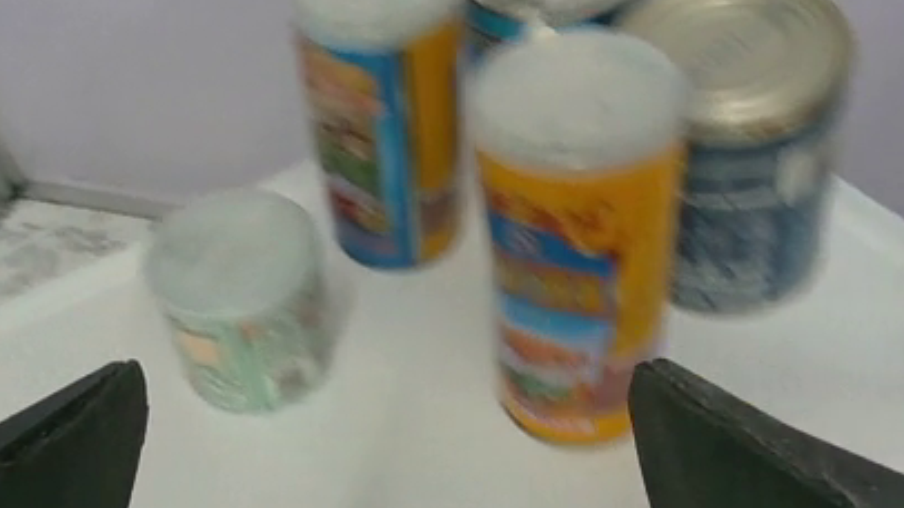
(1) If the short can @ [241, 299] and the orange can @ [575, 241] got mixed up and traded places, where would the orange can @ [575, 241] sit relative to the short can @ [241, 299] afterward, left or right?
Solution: left
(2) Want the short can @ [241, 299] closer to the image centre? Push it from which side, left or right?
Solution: left
